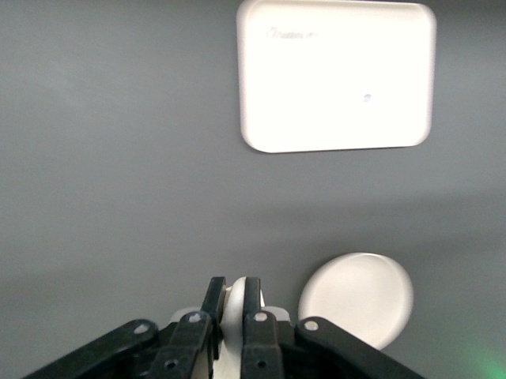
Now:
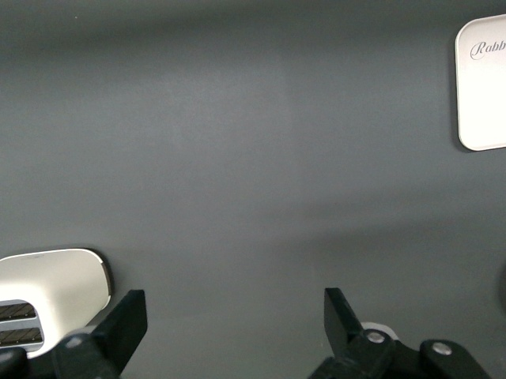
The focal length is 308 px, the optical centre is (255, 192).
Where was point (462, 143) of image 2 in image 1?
[249, 144]
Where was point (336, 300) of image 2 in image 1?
on the gripper
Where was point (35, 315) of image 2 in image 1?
out of view
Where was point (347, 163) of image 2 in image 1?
[106, 151]
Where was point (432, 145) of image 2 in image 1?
[214, 140]
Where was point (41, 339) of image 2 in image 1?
out of view
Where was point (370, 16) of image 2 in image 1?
out of view
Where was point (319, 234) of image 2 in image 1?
[70, 239]
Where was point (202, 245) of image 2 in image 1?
out of view
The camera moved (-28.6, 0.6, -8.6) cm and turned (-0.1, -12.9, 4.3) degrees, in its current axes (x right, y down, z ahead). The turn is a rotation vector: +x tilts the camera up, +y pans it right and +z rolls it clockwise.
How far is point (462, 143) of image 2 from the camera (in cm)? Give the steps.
Match in image 1: (249, 144)
Lens distortion: small
With the camera's turn undone = (249, 144) rotated by (0.1, 12.9, -4.3) degrees = (315, 140)
Shift in x = 315 - 462 = -147 px
Pixels from centre = 315 - 255 = 60 px
Depth = (focal length × move right - pixels from centre × move ahead) / shift = (308 × (-28.6) - 60 × (-8.6)) / (-147) = (-8808.8 - (-516)) / (-147) = -8292.8 / (-147) = 56.4 cm
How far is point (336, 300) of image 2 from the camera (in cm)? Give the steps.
Match in image 1: it moves with the camera, so can't triangulate
Depth by eye ≈ 13.3 cm
